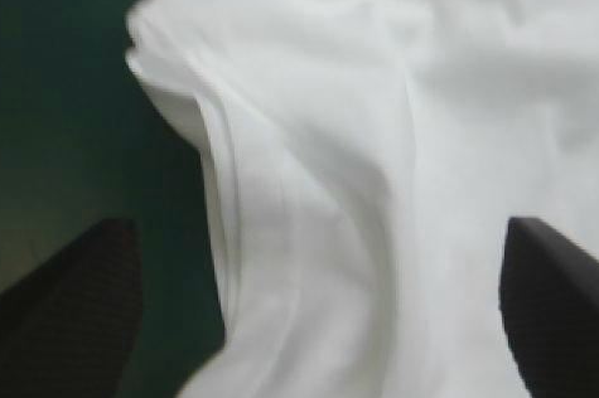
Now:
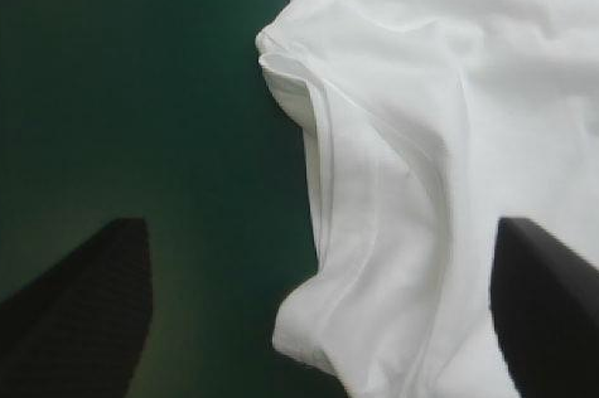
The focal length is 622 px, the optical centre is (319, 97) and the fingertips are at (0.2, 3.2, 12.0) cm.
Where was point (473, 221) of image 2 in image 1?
[421, 272]
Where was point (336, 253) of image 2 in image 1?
[247, 321]
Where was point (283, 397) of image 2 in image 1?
out of view
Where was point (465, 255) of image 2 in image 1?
[412, 319]
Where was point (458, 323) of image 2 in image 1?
out of view
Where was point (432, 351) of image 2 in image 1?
out of view
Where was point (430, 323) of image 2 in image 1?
out of view
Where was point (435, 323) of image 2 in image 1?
out of view
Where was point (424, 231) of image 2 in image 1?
[359, 291]
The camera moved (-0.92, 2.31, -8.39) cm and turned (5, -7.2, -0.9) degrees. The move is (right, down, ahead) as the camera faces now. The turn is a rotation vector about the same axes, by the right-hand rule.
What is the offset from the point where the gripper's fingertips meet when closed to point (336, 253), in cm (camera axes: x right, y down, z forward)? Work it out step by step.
In image 1: (247, 321)
Lens distortion: small
Without the rotation = (247, 321) rotated by (-5, 7.2, 0.9) degrees = (320, 382)
Shift in y = 382 - 253 = 129 px
Pixels from centre = 382 - 97 = 285 px
Depth = (focal length * move down - pixels from centre * move ahead) / shift = (622 * 2.31 - 285 * (-8.39)) / 129 = (1436.82 - (-2391.15)) / 129 = 3827.97 / 129 = 29.7 cm
Right of the camera = (x - centre x) * depth / focal length = (336 - 319) * 29.7 / 622 = 0.8 cm
Down from the camera = (y - centre y) * depth / focal length = (253 - 97) * 29.7 / 622 = 7.4 cm
From the fingertips = (right, down, depth) - fingertips = (0.8, 7.4, 29.7) - (0.2, 3.2, 12.0) = (0.6, 4.2, 17.7) cm
Would closing now pinch that exact spot? no
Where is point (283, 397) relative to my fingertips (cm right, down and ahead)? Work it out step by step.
In image 1: out of view, so can't triangulate
Depth ≈ 30.6 cm
Right of the camera ≈ -1.7 cm
Down from the camera ≈ 14.6 cm
From the fingertips = (right, down, depth) - fingertips = (-1.7, 14.6, 30.6) - (0.2, 3.2, 12.0) = (-1.9, 11.4, 18.6) cm
Would closing now pinch that exact spot? no
